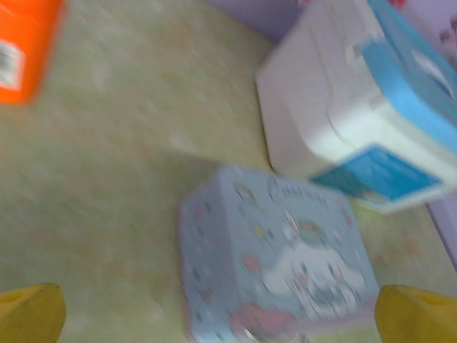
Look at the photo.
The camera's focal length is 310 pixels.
**Question:** Hey, is the blue lid located at (411, 83) within 0.2 m of your fingertips right now?
A) Yes
B) No
**Answer:** B

